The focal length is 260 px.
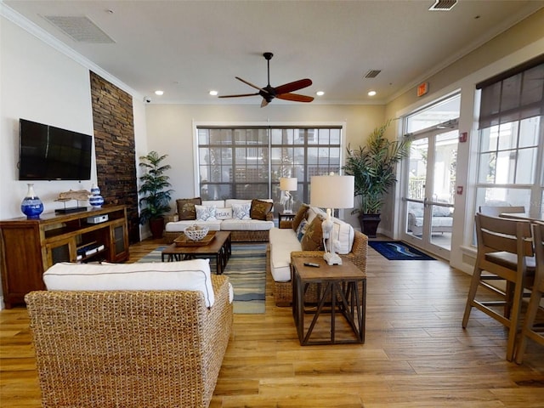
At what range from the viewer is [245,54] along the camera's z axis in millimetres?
3730

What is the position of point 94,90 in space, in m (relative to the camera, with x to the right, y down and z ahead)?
(-2.89, -1.85, 4.23)

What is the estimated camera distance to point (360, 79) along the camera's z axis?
186 inches

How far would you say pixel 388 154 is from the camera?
576 cm

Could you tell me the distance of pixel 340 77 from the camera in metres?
4.63

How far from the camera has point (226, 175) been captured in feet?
20.7

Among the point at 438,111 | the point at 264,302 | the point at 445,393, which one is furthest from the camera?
the point at 438,111

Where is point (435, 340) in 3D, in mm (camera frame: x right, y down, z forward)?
(1337, 1115, 2123)

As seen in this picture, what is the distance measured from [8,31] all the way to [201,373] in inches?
156

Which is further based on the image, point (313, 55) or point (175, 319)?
point (313, 55)

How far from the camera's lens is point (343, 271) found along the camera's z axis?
7.04 feet

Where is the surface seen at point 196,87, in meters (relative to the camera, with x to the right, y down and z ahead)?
(-1.47, -2.29, 5.09)

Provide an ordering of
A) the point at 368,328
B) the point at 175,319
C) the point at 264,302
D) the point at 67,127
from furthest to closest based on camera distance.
the point at 67,127
the point at 264,302
the point at 368,328
the point at 175,319

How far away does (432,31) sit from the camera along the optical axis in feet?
10.2

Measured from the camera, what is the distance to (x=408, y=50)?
3.62 meters

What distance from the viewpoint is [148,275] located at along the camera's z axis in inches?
52.6

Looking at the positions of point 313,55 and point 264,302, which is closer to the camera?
point 264,302

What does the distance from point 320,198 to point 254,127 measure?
4.39 m

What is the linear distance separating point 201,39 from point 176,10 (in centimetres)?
60

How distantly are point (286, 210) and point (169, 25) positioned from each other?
4.11 metres

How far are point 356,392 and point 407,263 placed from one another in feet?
9.46

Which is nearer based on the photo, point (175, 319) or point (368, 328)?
point (175, 319)

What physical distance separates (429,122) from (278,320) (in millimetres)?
4432
